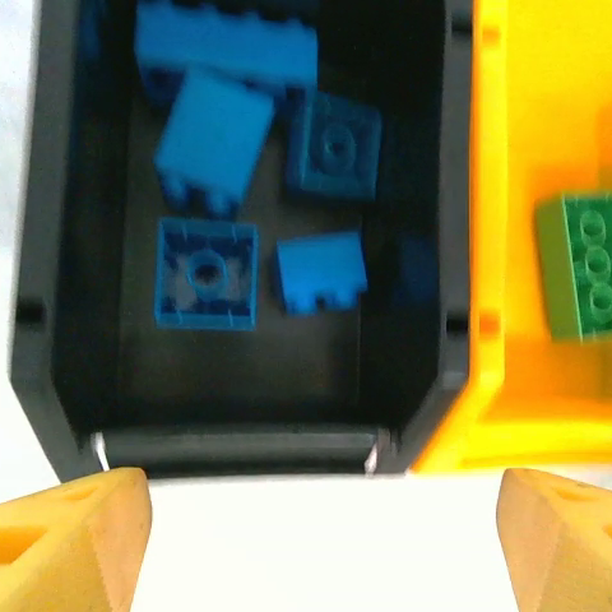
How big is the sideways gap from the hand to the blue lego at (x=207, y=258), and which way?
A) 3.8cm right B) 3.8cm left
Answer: B) 3.8cm left
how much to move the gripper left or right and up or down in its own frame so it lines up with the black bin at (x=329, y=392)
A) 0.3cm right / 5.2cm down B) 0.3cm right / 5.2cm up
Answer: A) 0.3cm right / 5.2cm down
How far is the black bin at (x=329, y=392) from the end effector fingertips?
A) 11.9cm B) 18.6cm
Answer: A) 11.9cm
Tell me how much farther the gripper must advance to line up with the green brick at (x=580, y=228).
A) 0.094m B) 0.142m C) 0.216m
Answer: B) 0.142m
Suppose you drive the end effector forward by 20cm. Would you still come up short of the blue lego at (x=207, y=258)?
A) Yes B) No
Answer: B) No
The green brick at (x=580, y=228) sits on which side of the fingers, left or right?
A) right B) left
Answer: A) right
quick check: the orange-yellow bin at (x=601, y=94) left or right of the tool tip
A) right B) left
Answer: A) right
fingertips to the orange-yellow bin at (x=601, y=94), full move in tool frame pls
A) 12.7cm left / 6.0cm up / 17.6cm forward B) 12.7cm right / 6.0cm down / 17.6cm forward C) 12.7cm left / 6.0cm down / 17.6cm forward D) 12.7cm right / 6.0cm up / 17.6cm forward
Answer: D) 12.7cm right / 6.0cm up / 17.6cm forward
